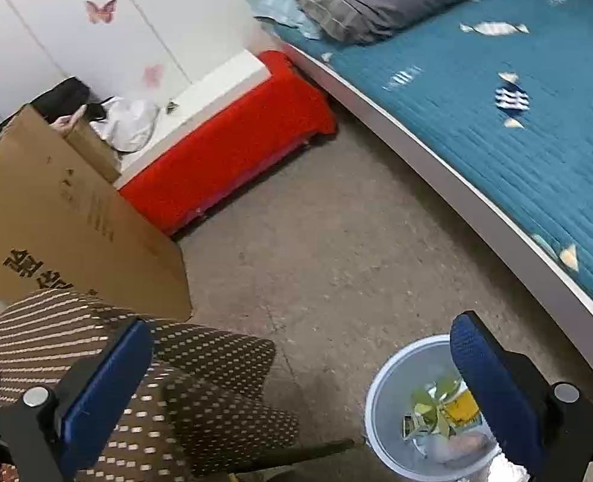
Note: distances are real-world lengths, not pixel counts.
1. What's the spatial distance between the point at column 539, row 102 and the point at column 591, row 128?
11.4 centimeters.
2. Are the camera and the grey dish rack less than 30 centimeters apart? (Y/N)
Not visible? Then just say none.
none
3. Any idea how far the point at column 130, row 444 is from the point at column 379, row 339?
77.2 centimeters.
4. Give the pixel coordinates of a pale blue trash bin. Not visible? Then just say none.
column 389, row 418
